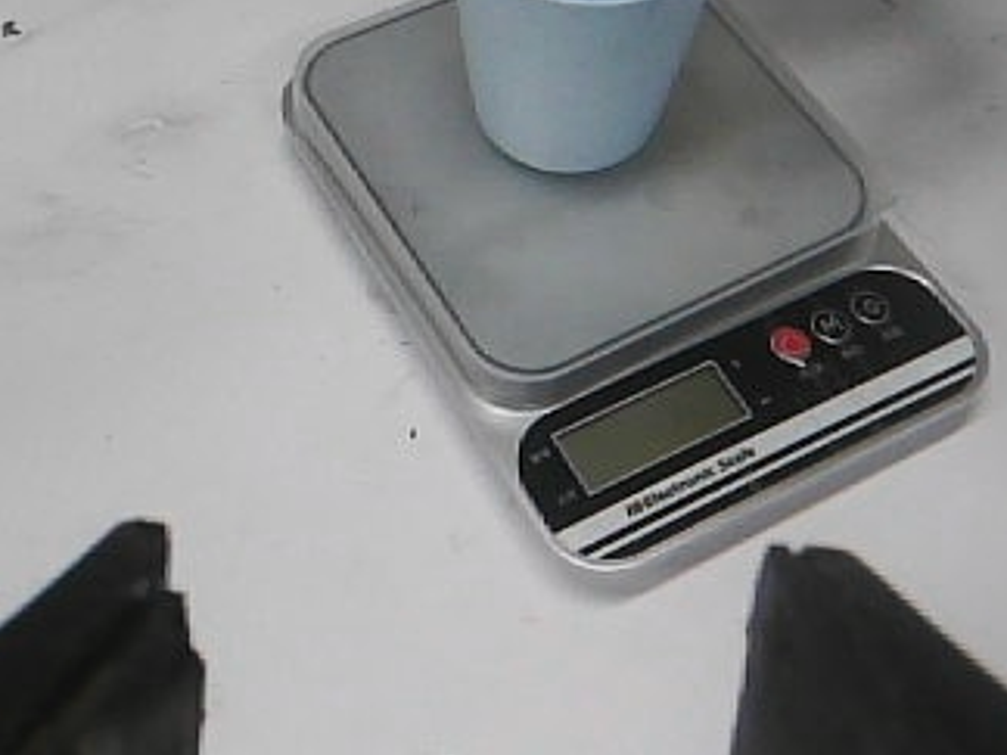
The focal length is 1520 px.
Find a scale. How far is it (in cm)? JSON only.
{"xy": [691, 337], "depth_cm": 43.7}
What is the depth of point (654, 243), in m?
0.440
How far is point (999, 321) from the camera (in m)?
0.472
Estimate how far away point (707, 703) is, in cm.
39.7
